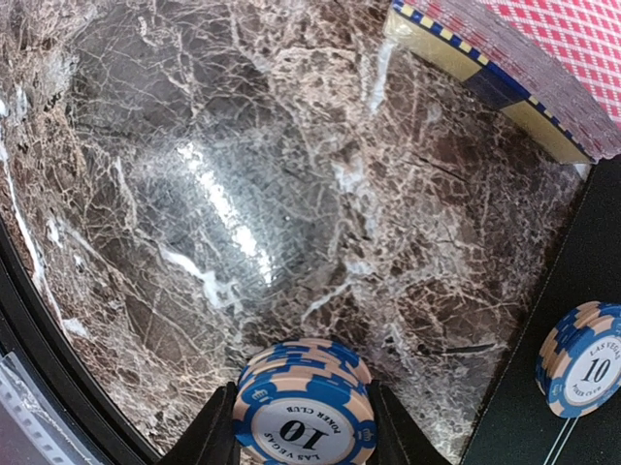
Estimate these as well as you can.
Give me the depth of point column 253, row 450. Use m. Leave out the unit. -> 0.080
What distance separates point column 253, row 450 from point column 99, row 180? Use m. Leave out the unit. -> 0.101
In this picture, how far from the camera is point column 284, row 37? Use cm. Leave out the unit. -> 8.3
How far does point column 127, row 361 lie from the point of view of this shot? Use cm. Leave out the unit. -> 11.5
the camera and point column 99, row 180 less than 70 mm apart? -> No.
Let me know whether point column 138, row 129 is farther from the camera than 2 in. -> Yes.
